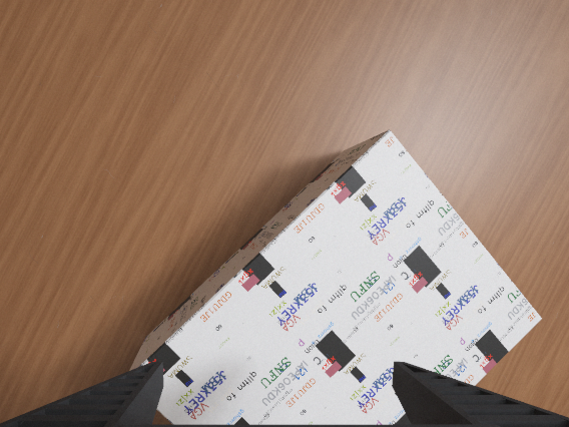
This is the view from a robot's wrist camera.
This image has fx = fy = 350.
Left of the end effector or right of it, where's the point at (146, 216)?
Left.

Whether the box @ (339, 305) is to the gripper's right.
Yes.

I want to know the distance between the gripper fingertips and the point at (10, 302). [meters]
Roughly 0.177 meters.

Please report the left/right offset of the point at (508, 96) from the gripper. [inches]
Right 6.5 inches.

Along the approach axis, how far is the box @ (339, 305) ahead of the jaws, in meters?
Roughly 0.054 meters.

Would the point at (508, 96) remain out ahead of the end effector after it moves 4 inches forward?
Yes.

